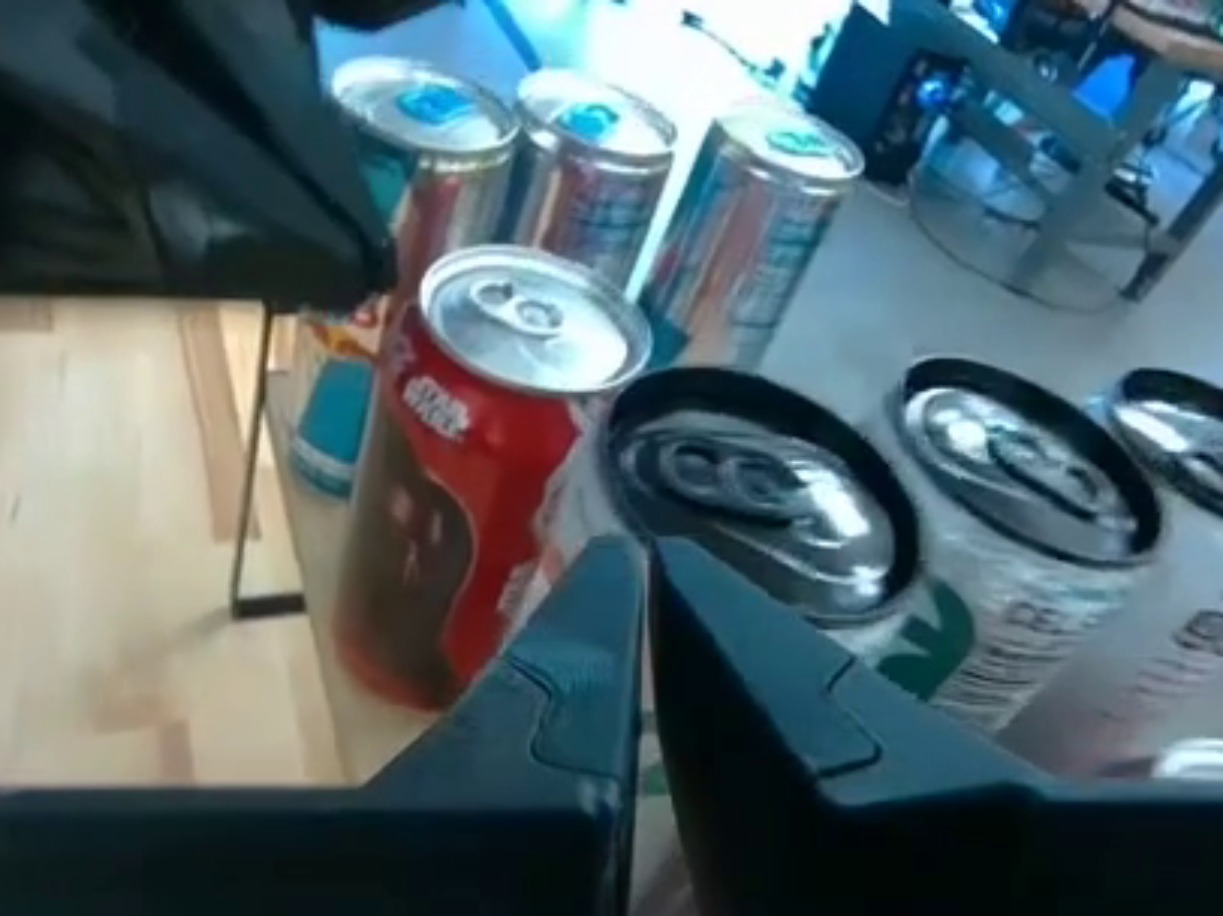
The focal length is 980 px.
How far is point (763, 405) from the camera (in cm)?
16.6
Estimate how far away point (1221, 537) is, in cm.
18.3
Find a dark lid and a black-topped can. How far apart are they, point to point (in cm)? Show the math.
Dark lid: pixel (739, 468), depth ≈ 15.5 cm
Black-topped can: pixel (1034, 489), depth ≈ 17.3 cm
Offset across the image ≈ 5.6 cm
Depth offset = 17.3 − 15.5 = 1.8 cm
Straight-line distance = √(offset across the image² + depth offset²) = √(5.6² + 1.8²) = 5.9 cm
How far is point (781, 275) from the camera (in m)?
0.339
